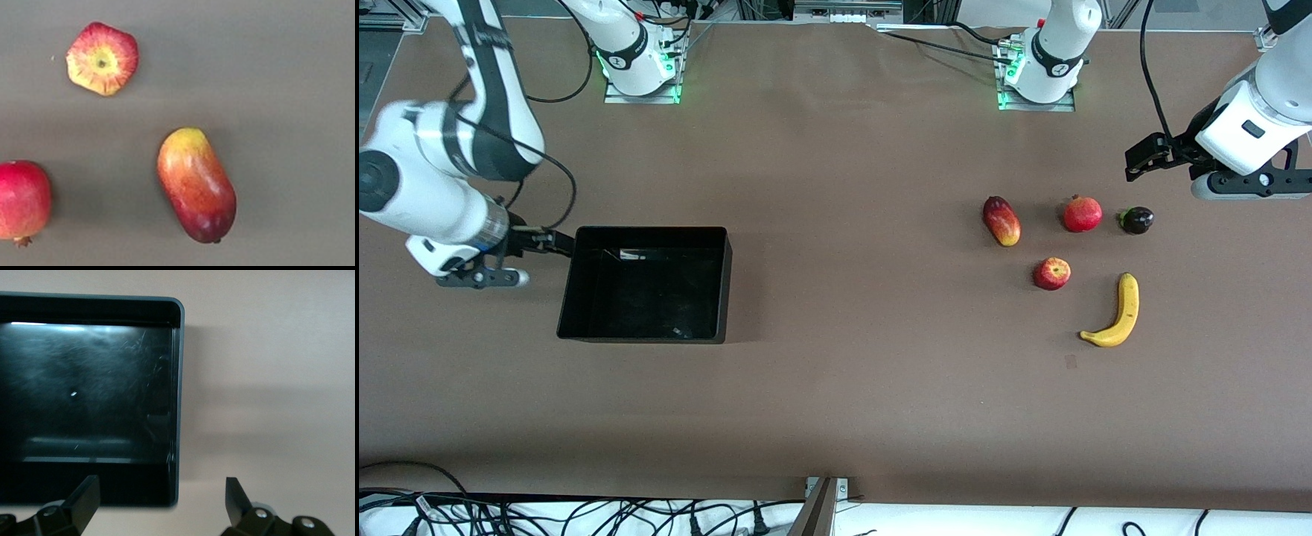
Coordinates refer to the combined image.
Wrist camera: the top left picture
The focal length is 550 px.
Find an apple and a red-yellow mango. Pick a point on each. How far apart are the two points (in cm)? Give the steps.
Apple: at (105, 58), depth ≈ 49.7 cm
Red-yellow mango: at (197, 183), depth ≈ 52.3 cm
Offset across the image ≈ 14.6 cm
Depth offset = 52.3 - 49.7 = 2.6 cm
Distance = √(offset across the image² + depth offset²) = √(14.6² + 2.6²) = 14.8 cm
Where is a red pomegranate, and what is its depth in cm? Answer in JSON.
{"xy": [14, 201], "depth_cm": 52.5}
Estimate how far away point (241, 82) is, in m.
0.56
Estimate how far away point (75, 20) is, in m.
0.55
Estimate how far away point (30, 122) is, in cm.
57.0
